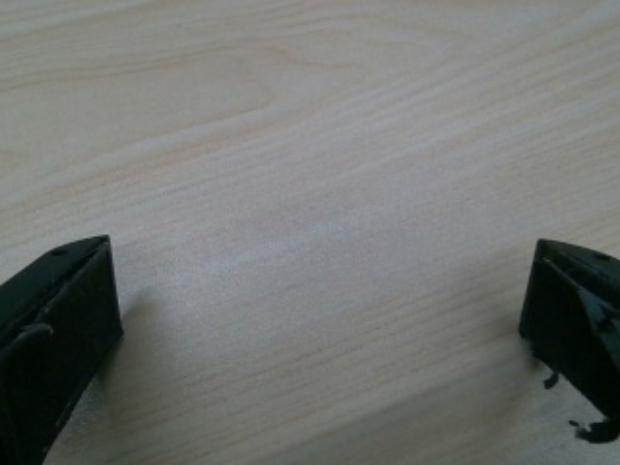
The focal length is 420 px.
In camera coordinates, the spot at pixel column 613, row 403 has a depth of 68 mm.
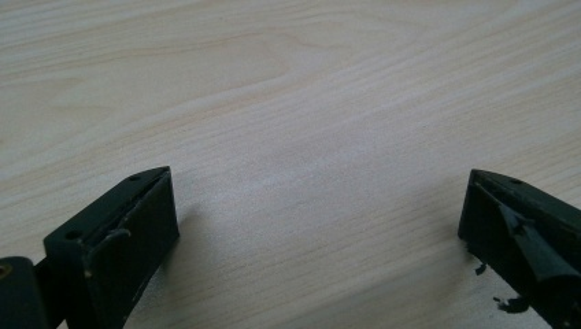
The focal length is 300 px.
In camera coordinates, the spot at pixel column 230, row 269 has a depth of 100 mm.
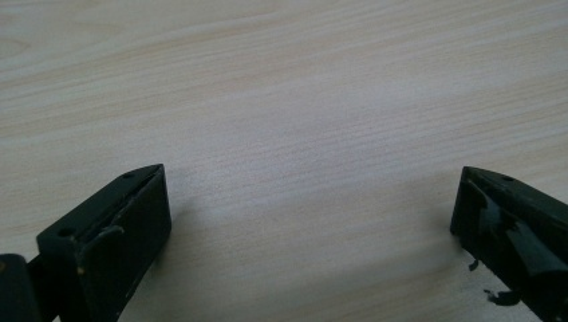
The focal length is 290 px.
In camera coordinates, the spot at pixel column 40, row 171 has a depth of 112 mm.
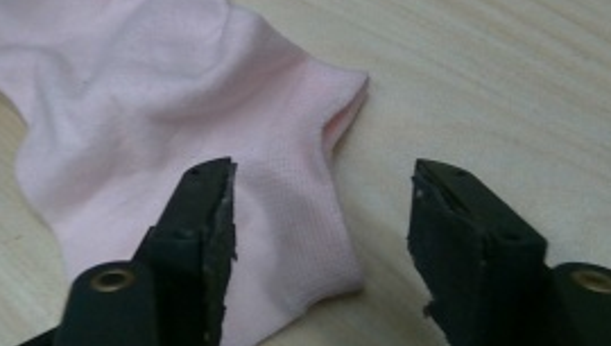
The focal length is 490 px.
In camera coordinates, the spot at pixel column 444, row 157 has a depth of 131 mm.
